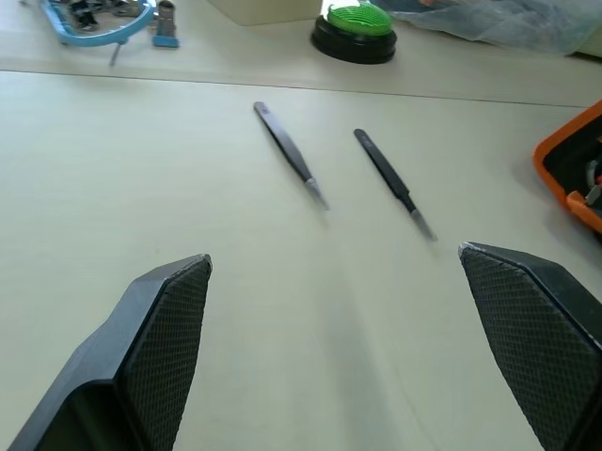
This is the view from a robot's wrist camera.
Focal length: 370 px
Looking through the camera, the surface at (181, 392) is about 7.7 cm away.
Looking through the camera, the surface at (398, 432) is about 13.8 cm away.
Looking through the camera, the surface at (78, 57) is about 29.7 cm away.
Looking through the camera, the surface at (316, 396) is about 14.3 cm away.
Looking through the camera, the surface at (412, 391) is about 15.0 cm away.
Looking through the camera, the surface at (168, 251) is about 17.8 cm away.
